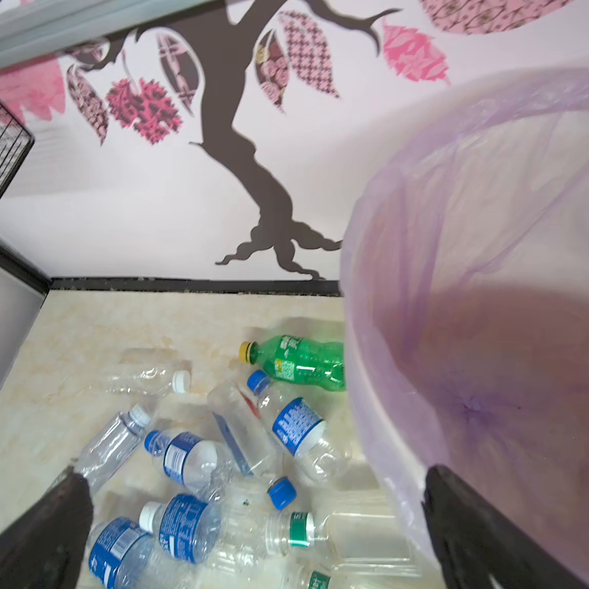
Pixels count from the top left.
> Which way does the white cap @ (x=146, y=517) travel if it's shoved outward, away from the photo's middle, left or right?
Left
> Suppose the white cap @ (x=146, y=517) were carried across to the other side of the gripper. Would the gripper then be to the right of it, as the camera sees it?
No
